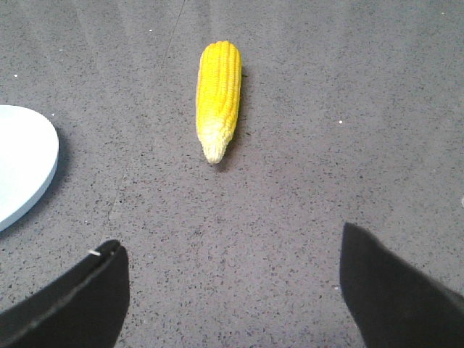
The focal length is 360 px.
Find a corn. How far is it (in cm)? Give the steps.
Pixel: (220, 72)
Edges: (197, 100), (239, 104)
Size in pixels = √((239 - 197)² + (104 - 100)²) = 42 px
True size ≈ 4.5 cm
Depth = focal length × true size / size in pixels = 360 × 4.5 / 42 = 38.6 cm
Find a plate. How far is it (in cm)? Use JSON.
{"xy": [27, 134], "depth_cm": 39.3}
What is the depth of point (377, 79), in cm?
45.6
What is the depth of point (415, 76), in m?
0.457
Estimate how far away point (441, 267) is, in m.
0.291
